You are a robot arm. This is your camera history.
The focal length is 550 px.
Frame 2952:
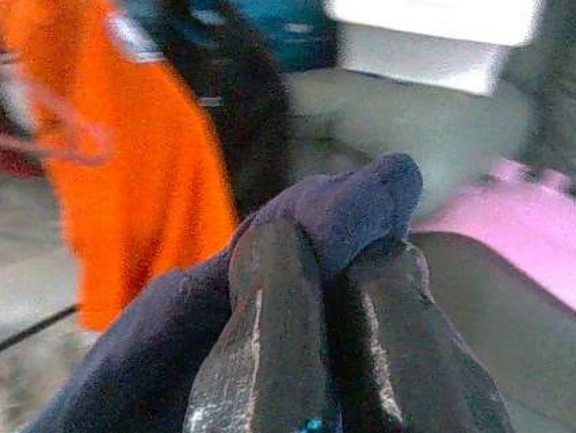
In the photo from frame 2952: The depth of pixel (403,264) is 7.7 cm.
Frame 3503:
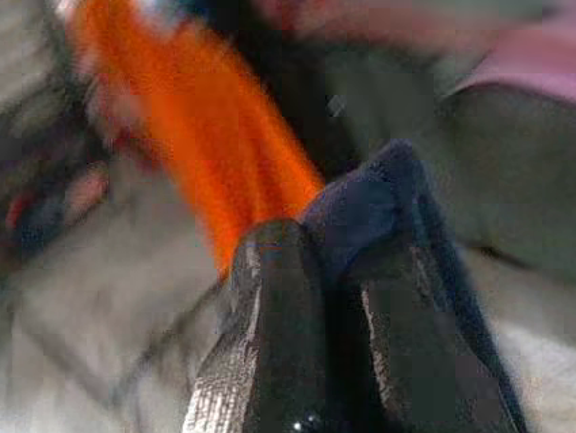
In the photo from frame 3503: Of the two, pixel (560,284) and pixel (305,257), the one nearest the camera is pixel (305,257).
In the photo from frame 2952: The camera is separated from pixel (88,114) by 62.2 cm.
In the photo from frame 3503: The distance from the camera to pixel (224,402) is 6.0 cm.
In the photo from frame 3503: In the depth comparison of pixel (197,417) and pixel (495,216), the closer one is pixel (197,417).
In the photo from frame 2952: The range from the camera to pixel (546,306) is 75.9 cm.
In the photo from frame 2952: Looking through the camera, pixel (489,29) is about 100.4 cm away.
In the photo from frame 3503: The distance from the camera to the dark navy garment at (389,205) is 9.0 cm.
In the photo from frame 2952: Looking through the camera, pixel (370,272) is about 7.4 cm away.
